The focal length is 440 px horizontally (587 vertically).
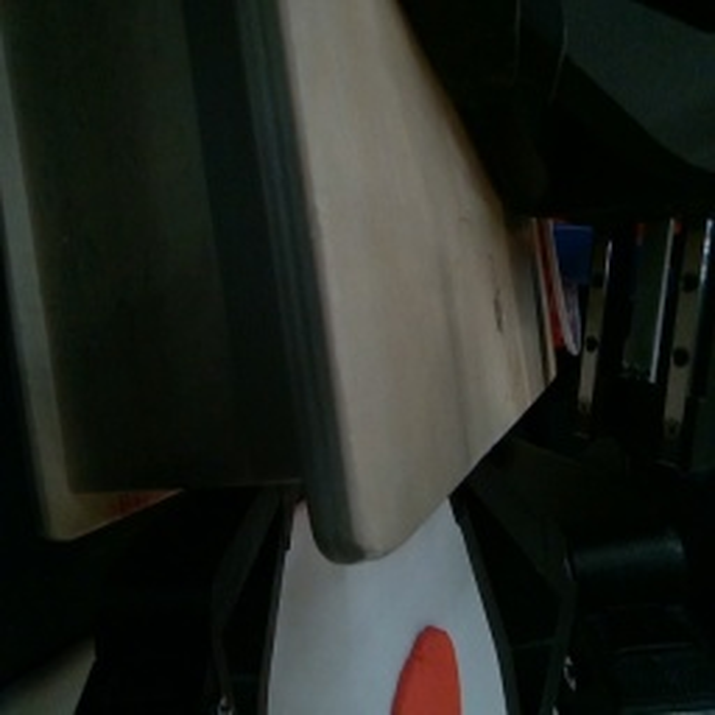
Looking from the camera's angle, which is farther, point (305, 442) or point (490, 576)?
point (490, 576)

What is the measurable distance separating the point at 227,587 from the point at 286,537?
1.87 inches

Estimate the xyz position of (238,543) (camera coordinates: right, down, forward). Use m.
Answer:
(-0.023, 0.025, 0.082)

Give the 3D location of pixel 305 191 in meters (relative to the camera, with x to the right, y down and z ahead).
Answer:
(-0.007, -0.016, 0.052)

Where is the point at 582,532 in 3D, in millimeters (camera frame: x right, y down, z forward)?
(39, 22, 75)

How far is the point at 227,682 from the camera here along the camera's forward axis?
0.076 metres

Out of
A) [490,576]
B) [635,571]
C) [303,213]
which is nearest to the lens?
[303,213]

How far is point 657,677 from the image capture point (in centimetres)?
6.6

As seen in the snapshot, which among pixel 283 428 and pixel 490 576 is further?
pixel 490 576

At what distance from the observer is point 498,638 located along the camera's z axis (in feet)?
0.345

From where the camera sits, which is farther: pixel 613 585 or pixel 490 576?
pixel 490 576

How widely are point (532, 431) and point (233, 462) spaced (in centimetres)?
47.6

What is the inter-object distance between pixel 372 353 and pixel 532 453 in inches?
2.42

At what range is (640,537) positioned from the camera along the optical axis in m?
0.074

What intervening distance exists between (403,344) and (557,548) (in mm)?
40

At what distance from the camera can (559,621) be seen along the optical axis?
0.262ft

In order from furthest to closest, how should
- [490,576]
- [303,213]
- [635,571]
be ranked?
[490,576], [635,571], [303,213]

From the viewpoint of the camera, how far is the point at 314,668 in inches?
7.22

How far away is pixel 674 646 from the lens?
0.226 ft

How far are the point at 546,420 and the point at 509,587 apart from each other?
419 mm

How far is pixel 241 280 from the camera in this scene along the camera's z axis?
0.062 meters

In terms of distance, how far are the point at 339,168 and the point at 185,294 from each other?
1.16 inches

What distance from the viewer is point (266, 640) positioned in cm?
10.3
